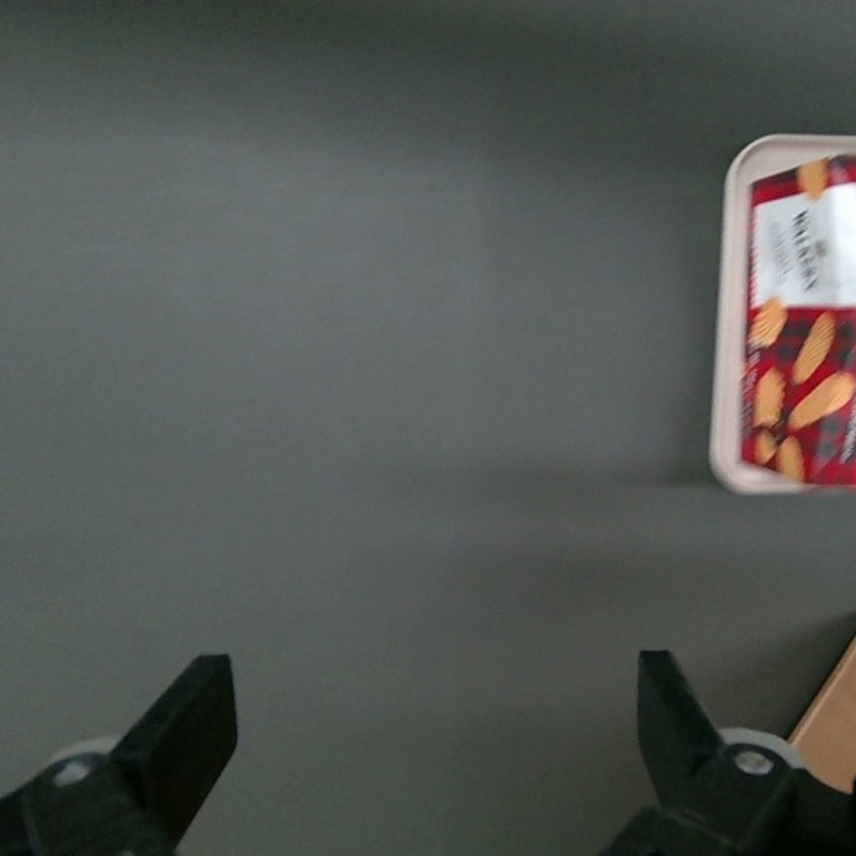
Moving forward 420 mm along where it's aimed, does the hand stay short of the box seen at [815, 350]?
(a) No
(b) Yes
(a) No

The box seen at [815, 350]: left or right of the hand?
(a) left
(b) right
(b) right

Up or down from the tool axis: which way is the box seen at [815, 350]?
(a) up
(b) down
(a) up

